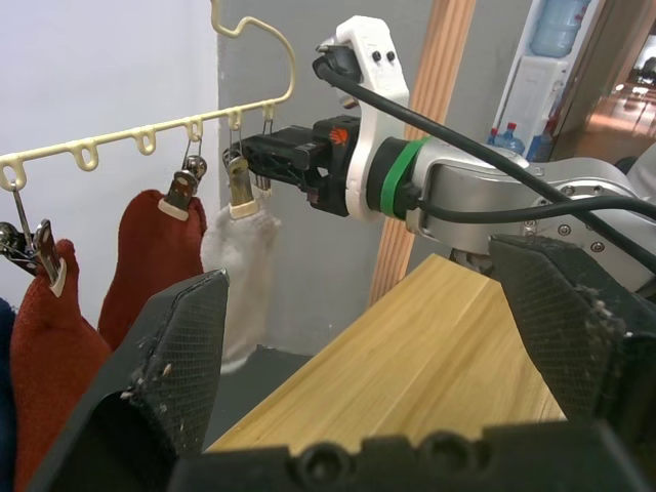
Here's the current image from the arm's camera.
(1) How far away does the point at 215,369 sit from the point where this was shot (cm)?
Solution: 9 cm from the camera.
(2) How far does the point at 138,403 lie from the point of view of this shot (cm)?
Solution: Estimated at 6 cm.
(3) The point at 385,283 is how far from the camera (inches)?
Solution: Its depth is about 23 in.
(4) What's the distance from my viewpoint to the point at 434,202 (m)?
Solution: I'd say 0.22 m.
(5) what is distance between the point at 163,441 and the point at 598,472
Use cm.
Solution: My estimate is 6 cm.
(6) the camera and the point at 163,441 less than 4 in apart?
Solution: yep
